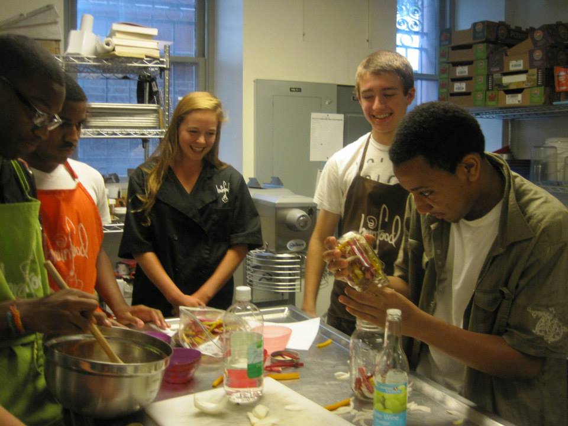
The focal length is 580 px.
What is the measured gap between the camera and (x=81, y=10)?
12.9 feet

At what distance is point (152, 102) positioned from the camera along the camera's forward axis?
356cm

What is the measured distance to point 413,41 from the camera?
4996 millimetres

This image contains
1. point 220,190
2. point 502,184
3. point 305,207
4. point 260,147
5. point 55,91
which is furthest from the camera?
point 260,147

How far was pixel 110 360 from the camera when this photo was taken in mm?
1214

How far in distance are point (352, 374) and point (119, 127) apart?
2523 millimetres

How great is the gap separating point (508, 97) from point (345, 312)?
8.17ft

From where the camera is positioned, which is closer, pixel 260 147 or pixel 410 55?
pixel 260 147

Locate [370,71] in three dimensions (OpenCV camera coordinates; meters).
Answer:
(0.30, -0.49, 2.00)

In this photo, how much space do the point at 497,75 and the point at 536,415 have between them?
3.05m

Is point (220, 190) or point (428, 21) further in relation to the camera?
point (428, 21)

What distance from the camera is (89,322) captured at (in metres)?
1.17

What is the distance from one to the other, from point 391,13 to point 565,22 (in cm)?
118

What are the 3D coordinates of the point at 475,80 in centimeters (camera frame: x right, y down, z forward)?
(134, -93, 403)

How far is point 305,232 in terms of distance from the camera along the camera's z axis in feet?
9.66

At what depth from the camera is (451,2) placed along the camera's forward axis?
511cm

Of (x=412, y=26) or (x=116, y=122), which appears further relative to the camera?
(x=412, y=26)

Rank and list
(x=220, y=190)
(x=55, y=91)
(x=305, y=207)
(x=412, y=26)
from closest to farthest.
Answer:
(x=55, y=91) → (x=220, y=190) → (x=305, y=207) → (x=412, y=26)

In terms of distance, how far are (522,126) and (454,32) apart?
36.2 inches

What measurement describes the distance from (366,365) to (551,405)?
0.47 m

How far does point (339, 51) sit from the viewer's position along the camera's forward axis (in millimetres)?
4016

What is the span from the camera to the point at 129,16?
13.3 feet

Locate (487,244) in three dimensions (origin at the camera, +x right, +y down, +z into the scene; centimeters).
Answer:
(52, 8, 145)
